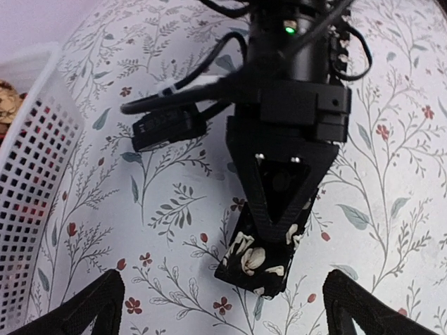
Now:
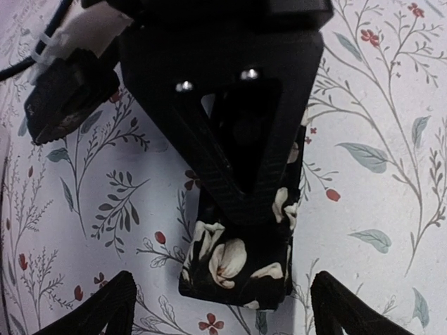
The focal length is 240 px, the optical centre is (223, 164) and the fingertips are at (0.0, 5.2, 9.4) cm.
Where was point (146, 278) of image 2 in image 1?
[184, 263]
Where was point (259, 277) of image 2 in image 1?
[269, 272]
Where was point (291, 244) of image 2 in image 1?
[291, 259]
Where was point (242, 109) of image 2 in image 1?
[281, 167]
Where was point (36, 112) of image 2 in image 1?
[147, 132]
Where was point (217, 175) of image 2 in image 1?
[260, 207]
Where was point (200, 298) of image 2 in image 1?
[226, 281]
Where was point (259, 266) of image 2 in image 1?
[271, 265]
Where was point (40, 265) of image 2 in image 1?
[90, 236]
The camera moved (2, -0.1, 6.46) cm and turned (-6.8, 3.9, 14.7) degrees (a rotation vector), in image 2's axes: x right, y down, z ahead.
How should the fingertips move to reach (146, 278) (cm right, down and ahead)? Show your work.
Same point in image 1: (184, 263)
Lens distortion: too large to triangulate
Depth ~ 12.5 cm
Right of the camera ~ -4.5 cm
Down from the camera ~ 6.6 cm
Offset = (right, down, depth) - fingertips = (-4.5, 6.6, 12.5) - (0.0, 5.2, 9.4) = (-4.5, 1.4, 3.1) cm
If I closed now, would that point be between the fingertips? no
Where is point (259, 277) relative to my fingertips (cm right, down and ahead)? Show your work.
Same point in image 1: (269, 272)
Lens distortion: large, but it mostly cancels out here
With the camera's turn undone = (269, 272) rotated by (6.8, -3.9, -14.7) degrees = (272, 226)
Parallax in y = 226 - 277 = -51 px
Pixels from centre = 226 - 164 = 62 px
Depth = (focal length * move down - pixels from centre * move ahead) / parallax = (240 * (-0.1) - 62 * 6.46) / (-51) = (-24 - 400.52) / (-51) = -424.52 / (-51) = 8.3 cm
Right of the camera ~ 1.4 cm
Down from the camera ~ 4.3 cm
Offset = (right, down, depth) - fingertips = (1.4, 4.3, 8.3) - (0.0, 5.2, 9.4) = (1.4, -0.9, -1.1) cm
If I closed now, would that point be between the fingertips? maybe
